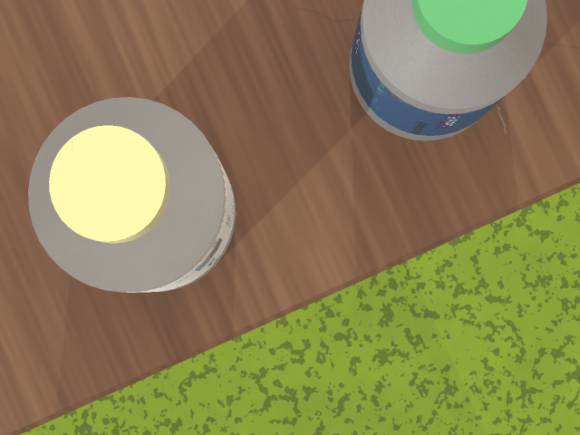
At what distance from the camera does the bottle at [130, 198] appear? Give it in mm.
~316 millimeters.
depth from camera for pixel [165, 229]
Give it in mm.
~335 millimeters.
Is pixel [204, 141] more in the foreground than pixel [447, 130]?
Yes.
What's the as-the-crow-flies distance from the bottle at [130, 198] to pixel [104, 238]? Give it in mm.
~12 millimeters.
